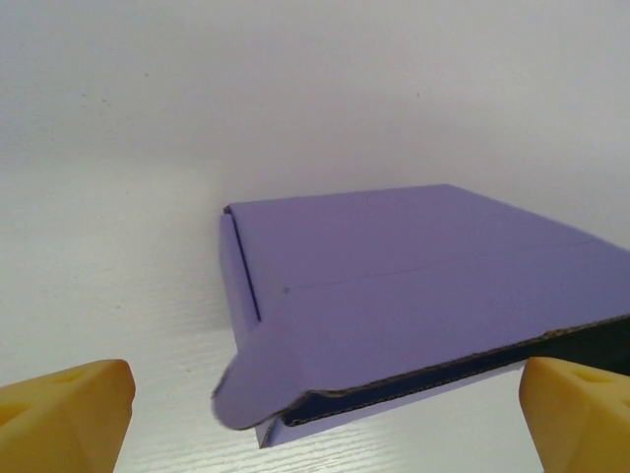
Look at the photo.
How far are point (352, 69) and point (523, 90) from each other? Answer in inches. 6.2in
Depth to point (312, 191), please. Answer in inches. 9.7in
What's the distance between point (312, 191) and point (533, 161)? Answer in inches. 7.7in
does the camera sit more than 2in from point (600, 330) yes
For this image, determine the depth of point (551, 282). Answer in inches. 4.8in
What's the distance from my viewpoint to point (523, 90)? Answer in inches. 12.4in
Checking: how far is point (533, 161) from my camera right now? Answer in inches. 12.4in
